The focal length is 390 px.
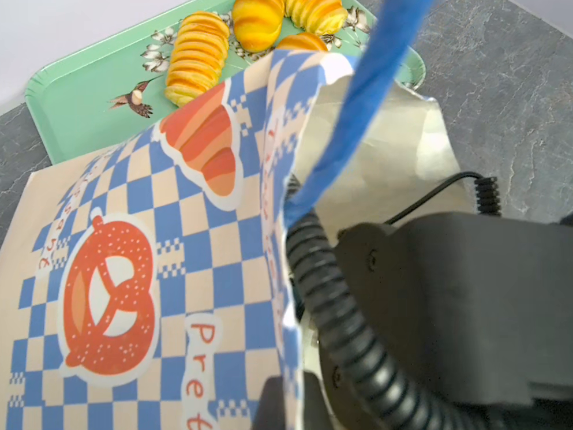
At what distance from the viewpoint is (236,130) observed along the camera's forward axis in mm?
134

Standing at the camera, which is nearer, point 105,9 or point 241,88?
point 241,88

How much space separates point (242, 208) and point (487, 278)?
0.074 metres

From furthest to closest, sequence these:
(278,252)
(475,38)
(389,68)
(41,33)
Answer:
(475,38), (41,33), (278,252), (389,68)

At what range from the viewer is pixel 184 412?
12.9cm

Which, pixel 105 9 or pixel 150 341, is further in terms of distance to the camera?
pixel 105 9

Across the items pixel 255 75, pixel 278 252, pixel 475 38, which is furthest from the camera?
pixel 475 38

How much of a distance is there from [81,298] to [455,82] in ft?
1.633

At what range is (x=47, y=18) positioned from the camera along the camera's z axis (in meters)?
0.473

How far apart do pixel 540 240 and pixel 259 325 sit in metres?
0.081

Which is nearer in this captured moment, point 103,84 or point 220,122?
point 220,122

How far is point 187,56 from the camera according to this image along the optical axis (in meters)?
0.460

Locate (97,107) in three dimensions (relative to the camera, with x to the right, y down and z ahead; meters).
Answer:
(-0.238, -0.128, 0.480)

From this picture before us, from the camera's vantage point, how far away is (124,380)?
148mm

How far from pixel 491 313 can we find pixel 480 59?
530 mm

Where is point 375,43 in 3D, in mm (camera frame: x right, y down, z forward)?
(15, -28, 65)

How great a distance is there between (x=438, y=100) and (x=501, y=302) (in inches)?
17.76

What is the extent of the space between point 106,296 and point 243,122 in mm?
92

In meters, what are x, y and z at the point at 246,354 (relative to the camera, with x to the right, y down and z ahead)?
(-0.012, 0.038, 0.119)

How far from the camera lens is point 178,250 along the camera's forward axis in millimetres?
147

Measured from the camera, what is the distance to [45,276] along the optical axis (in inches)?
7.65

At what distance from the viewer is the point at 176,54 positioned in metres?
0.465

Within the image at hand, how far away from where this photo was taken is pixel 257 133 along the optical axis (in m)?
0.126
